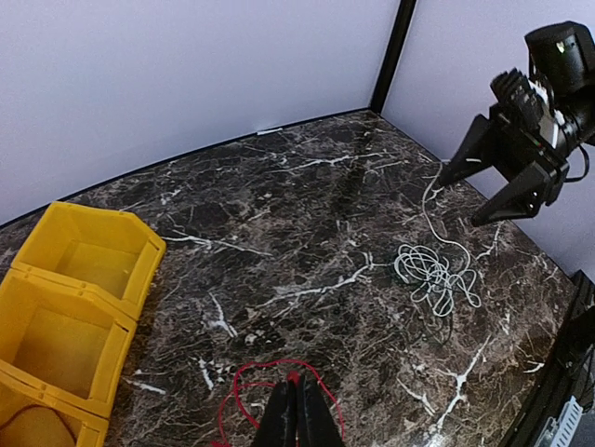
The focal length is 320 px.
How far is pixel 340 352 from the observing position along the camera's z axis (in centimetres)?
37.3

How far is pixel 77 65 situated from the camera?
0.37 m

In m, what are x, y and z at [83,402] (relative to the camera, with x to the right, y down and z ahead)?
(-0.204, 0.175, 0.235)

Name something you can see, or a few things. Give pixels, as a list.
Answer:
- red-orange cable (293,376)

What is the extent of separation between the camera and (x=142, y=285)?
1.170 ft

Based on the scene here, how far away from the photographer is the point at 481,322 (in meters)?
0.42

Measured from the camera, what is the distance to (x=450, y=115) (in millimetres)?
722

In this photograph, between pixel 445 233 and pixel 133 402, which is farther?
pixel 445 233

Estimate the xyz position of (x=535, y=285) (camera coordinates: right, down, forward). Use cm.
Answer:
(48.1, 11.8, 48.7)

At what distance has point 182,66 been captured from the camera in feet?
1.61

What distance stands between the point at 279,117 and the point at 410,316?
1.717 ft

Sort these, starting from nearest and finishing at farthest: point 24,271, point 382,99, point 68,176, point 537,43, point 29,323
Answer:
point 537,43 < point 24,271 < point 29,323 < point 68,176 < point 382,99

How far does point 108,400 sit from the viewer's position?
25.9cm

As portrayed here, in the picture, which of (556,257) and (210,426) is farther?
(556,257)

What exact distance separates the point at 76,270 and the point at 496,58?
913mm

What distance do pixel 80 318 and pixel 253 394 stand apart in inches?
9.26

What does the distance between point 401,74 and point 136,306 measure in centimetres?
85.2

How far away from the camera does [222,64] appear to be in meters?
0.54
